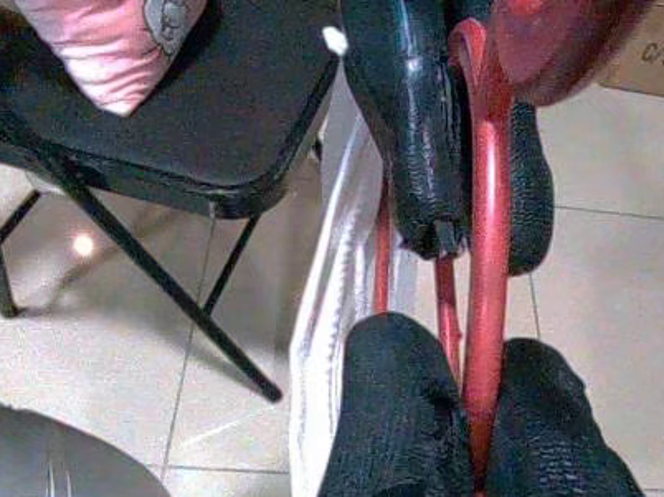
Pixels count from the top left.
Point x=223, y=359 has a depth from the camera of 1.024m.
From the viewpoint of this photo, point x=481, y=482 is 0.074m away.
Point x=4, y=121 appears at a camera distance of 0.713m.
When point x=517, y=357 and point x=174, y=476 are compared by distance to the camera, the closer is point x=517, y=357.
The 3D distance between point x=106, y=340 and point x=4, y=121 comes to 0.421m.
